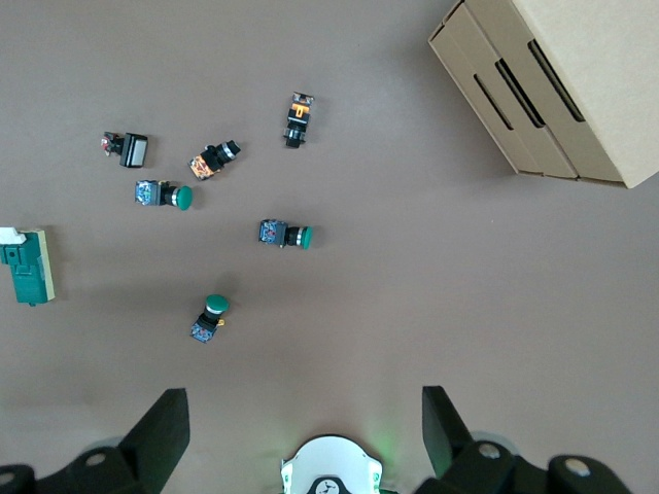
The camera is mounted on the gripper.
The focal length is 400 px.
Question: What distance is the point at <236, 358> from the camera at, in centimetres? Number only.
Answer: 70.4

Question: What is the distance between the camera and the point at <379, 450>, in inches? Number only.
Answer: 29.2

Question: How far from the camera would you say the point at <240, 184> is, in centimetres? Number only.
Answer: 62.9

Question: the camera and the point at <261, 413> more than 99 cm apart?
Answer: No.

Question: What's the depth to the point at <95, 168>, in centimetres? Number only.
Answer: 62.9

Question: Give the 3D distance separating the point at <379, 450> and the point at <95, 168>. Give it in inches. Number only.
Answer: 27.4

